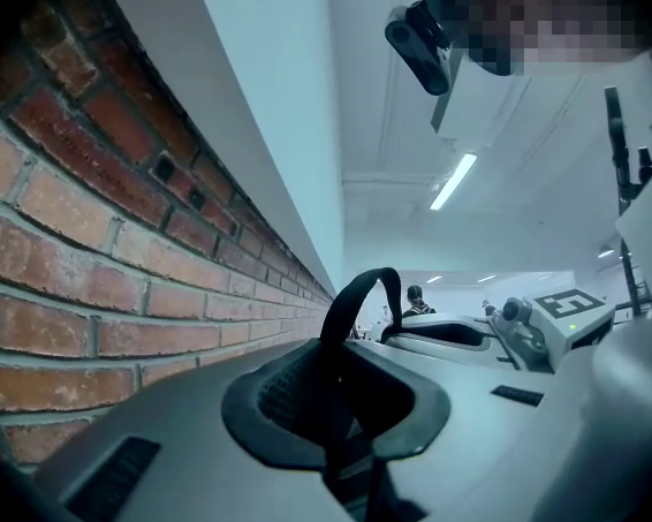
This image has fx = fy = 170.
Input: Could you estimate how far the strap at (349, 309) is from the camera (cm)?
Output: 10.8cm
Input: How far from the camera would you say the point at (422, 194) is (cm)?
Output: 243.9cm
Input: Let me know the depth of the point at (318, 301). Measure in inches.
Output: 59.1in
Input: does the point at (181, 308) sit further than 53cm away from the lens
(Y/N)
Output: N
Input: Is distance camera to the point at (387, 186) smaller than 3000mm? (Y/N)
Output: Y
